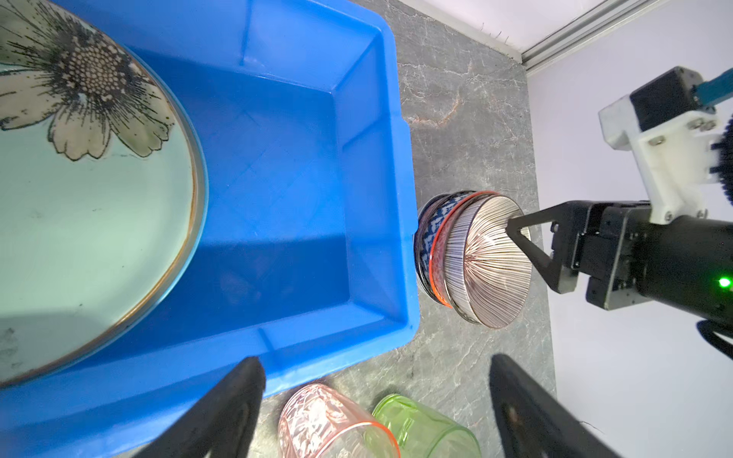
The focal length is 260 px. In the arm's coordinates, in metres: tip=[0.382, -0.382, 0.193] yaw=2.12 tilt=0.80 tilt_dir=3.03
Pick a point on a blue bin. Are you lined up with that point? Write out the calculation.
Blue bin: at (296, 290)
Where the gripper would land if it went straight down: (269, 308)
Gap right in the picture ≈ 0.024 m
Gap up in the picture ≈ 0.015 m
Picture right, in the arm's axes = (cos(yaw), sin(yaw)) = (cos(2.12), sin(2.12)) = (-0.522, 0.853)
Picture up, in the arm's axes = (-sin(yaw), cos(yaw)) = (-0.853, -0.522)
Move = gap right × picture right + gap up × picture up = 0.024 × (-0.522, 0.853) + 0.015 × (-0.853, -0.522) = (-0.025, 0.013) m
Goal = tip + move = (0.382, -0.382) + (-0.025, 0.013) = (0.357, -0.369) m
Distance to move = √((-0.025)² + 0.013²) = 0.028 m
Lined up (within 0.02 m)? 0.028 ≥ 0.02, so no
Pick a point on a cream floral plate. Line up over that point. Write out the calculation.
Cream floral plate: at (103, 174)
Where the gripper would land if it went straight down: (269, 308)
Gap right in the picture ≈ -0.109 m
Gap up in the picture ≈ 0.089 m
Picture right, in the arm's axes = (cos(yaw), sin(yaw)) = (cos(2.12), sin(2.12)) = (-0.522, 0.853)
Picture up, in the arm's axes = (-sin(yaw), cos(yaw)) = (-0.853, -0.522)
Move = gap right × picture right + gap up × picture up = -0.109 × (-0.522, 0.853) + 0.089 × (-0.853, -0.522) = (-0.019, -0.139) m
Goal = tip + move = (0.382, -0.382) + (-0.019, -0.139) = (0.363, -0.521) m
Distance to move = √((-0.019)² + (-0.139)²) = 0.140 m
Lined up before moving (within 0.02 m)? 0.140 ≥ 0.02, so no
